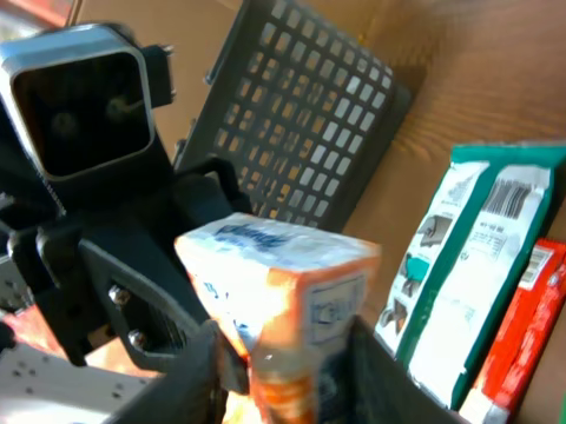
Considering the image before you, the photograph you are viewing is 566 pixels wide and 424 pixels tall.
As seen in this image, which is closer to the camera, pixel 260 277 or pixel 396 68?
pixel 260 277

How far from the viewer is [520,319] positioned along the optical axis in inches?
10.70

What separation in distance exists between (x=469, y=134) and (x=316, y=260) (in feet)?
1.33

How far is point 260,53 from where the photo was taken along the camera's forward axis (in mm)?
485

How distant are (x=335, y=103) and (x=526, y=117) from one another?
0.795 feet

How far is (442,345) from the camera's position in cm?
32.1

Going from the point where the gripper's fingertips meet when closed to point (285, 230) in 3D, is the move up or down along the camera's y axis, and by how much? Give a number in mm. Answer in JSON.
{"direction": "up", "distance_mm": 30}

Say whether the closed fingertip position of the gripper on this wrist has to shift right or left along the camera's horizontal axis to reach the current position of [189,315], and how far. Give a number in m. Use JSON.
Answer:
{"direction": "left", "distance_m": 0.026}

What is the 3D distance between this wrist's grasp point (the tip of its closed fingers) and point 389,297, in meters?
0.34

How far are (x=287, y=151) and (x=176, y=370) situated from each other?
0.49 m

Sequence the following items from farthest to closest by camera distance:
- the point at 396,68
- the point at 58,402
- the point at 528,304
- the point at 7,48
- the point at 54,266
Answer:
1. the point at 396,68
2. the point at 58,402
3. the point at 528,304
4. the point at 54,266
5. the point at 7,48

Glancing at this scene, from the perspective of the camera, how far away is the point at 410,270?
392 mm

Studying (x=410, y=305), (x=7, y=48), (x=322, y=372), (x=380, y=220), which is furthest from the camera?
(x=380, y=220)

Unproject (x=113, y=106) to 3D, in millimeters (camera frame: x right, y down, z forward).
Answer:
(-59, -37, 132)

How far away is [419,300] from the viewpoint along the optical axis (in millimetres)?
359

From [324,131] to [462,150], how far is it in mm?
197

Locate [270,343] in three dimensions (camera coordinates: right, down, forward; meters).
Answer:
(-0.002, 0.026, 0.075)

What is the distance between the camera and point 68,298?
0.502 feet

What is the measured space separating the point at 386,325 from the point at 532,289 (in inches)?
6.09

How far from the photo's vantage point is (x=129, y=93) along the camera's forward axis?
0.436 ft

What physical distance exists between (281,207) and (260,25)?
0.25 meters

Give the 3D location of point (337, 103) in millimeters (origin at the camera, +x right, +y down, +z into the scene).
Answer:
(76, -152, 533)

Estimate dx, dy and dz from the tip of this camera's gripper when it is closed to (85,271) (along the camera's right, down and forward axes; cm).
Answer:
(-7.3, -1.2, 4.8)

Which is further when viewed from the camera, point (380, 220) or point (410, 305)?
point (380, 220)

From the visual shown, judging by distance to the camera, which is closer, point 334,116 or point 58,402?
point 58,402

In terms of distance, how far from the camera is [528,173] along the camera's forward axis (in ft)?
1.01

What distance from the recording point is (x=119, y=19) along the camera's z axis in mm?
807
